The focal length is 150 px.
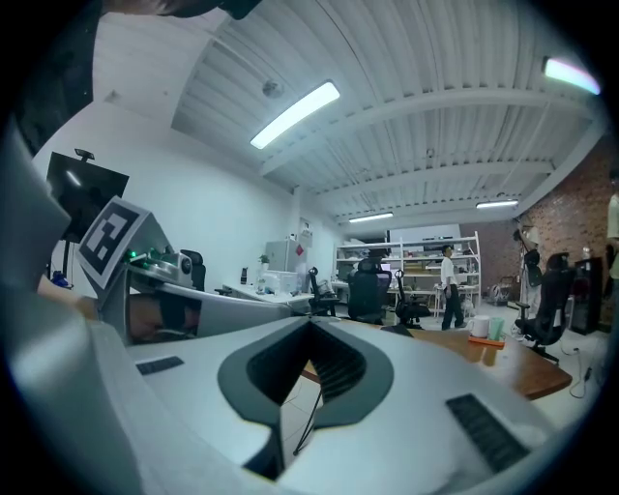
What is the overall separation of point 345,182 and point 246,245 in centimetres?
234.8

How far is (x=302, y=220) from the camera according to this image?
310.1cm

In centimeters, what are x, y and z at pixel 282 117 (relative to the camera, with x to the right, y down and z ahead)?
(-28.2, -127.5, 117.6)

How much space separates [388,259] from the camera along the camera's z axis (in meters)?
3.618

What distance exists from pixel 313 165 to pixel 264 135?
1.259 m

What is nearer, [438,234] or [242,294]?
[242,294]

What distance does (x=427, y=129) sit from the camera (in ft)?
4.387

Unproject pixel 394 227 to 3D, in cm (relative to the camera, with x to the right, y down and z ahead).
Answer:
(256.1, -51.0, 411.9)

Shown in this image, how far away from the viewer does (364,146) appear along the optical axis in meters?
1.927

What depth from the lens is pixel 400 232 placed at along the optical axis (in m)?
5.135

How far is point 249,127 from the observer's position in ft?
5.379

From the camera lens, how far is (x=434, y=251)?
318.0cm

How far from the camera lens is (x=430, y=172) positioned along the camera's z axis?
2056 mm

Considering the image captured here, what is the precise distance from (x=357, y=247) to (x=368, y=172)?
2.451 m

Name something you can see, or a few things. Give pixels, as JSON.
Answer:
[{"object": "telephone", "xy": [396, 330]}]

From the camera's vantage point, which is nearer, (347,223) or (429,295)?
(429,295)

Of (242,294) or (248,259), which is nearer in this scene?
(242,294)

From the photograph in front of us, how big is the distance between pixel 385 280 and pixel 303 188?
105.42 inches
